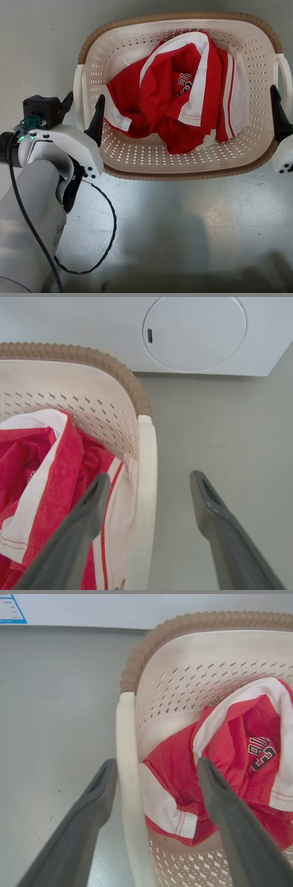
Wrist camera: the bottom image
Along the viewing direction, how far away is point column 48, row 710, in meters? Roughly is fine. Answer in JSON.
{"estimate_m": 0.28}
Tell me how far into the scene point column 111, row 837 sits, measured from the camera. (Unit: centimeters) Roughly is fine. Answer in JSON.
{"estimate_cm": 27}
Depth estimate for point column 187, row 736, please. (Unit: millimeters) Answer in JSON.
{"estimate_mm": 225}
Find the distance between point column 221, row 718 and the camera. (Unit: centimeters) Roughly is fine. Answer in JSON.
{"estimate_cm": 20}
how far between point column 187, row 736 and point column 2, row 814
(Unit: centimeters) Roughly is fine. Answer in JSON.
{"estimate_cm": 24}
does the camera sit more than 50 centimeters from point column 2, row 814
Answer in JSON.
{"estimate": false}
